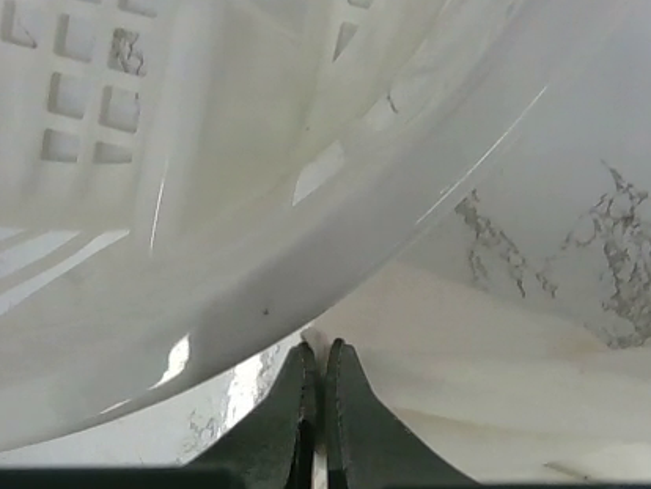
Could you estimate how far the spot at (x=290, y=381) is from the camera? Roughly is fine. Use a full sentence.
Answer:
The distance between the lens and the spot at (x=290, y=381) is 11 cm.
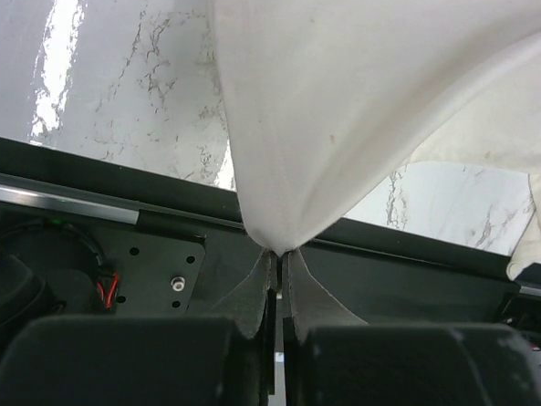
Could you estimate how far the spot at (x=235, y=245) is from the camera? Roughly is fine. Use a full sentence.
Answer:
The distance between the lens and the spot at (x=235, y=245) is 29 cm.
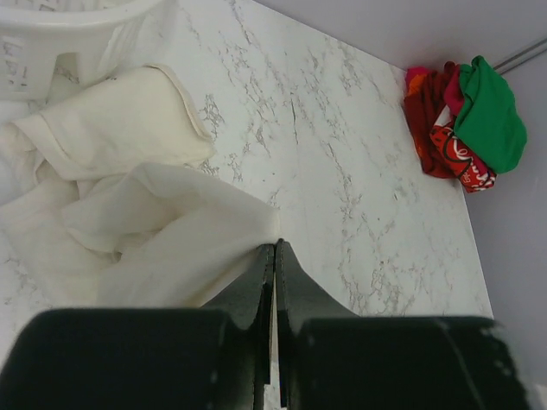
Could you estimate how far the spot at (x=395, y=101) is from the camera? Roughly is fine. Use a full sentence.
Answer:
The distance between the lens and the spot at (x=395, y=101) is 77 cm.
